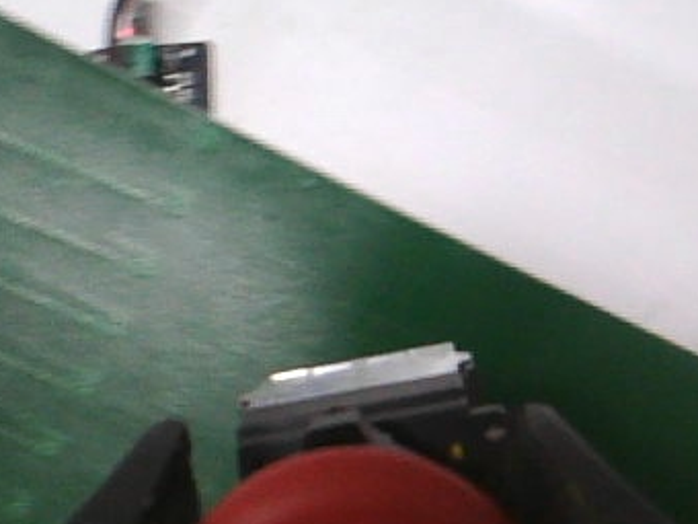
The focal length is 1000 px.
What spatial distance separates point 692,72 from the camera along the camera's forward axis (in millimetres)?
282

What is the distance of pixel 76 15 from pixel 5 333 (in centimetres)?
11.1

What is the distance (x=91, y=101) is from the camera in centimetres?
22.0

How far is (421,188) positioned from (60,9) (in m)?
0.117

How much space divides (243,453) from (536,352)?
106 millimetres

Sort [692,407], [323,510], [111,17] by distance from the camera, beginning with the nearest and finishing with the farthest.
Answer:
[323,510] → [692,407] → [111,17]

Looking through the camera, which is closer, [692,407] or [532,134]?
[692,407]

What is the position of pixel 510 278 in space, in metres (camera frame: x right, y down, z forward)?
(0.034, 0.003, 0.213)

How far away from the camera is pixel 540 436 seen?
0.105 meters

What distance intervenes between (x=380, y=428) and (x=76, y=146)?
0.417 feet

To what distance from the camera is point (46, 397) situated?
220 millimetres

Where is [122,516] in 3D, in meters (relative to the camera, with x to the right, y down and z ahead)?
(-0.020, 0.023, 0.092)

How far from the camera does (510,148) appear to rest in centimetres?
28.4

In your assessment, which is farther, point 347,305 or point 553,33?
point 553,33

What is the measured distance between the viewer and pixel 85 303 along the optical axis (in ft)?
0.721

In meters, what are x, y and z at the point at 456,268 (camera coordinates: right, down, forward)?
(0.023, 0.001, 0.214)

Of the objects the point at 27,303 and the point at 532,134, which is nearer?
the point at 27,303

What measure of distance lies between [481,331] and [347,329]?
28 mm

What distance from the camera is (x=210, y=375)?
218 millimetres

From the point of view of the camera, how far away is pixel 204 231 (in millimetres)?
218

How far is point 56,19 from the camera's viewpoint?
11.41 inches

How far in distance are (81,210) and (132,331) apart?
0.029 metres

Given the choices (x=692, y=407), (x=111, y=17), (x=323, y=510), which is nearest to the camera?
(x=323, y=510)
